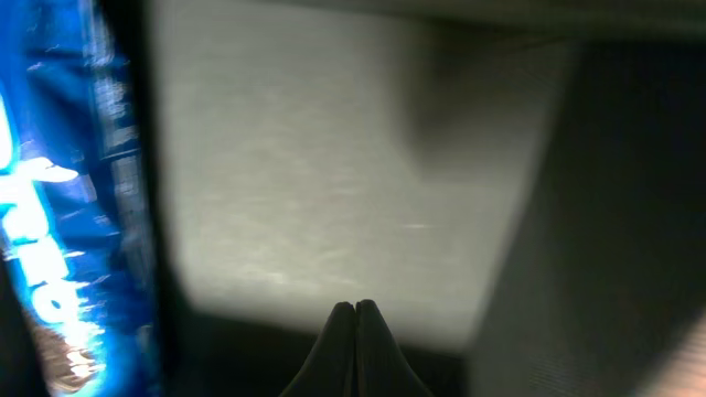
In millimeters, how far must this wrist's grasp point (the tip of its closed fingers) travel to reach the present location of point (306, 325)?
87

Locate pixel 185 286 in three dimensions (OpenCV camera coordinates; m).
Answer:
(-0.078, 0.043, 0.170)

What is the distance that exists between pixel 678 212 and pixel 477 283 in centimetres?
7.6

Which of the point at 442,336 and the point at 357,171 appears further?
the point at 442,336

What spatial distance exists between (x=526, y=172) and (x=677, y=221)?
0.059 metres

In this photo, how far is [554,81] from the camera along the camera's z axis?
113mm

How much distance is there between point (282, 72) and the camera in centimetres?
12.1

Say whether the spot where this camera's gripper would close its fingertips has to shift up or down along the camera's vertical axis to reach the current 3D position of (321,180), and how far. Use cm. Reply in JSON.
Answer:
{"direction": "up", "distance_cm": 4.1}

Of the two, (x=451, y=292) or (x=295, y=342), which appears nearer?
(x=451, y=292)

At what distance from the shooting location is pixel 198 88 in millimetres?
127

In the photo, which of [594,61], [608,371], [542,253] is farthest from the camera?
[608,371]

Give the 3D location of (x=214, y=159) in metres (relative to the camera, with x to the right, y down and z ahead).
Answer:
(-0.053, -0.015, 0.140)

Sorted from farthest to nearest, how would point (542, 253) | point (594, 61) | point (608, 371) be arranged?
1. point (608, 371)
2. point (542, 253)
3. point (594, 61)

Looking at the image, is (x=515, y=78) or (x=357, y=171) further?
(x=357, y=171)

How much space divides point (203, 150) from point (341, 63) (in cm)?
6.3

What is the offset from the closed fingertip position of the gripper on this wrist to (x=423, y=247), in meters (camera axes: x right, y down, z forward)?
(0.030, -0.014, 0.052)

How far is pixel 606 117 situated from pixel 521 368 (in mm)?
122

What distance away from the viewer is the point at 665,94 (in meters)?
0.112

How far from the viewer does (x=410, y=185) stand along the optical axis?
0.135 m

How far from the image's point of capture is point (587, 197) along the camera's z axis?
12.9 cm

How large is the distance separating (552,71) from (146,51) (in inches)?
5.33

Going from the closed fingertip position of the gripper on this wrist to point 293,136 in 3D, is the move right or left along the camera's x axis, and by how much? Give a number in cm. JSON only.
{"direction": "left", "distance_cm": 2.0}

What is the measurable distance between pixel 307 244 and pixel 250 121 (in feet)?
0.182

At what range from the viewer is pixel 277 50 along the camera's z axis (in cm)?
11.8

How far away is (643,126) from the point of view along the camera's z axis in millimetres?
116

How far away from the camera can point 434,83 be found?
0.117m

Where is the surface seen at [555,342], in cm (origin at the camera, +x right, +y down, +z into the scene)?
(9.3, 6.6, 16.1)
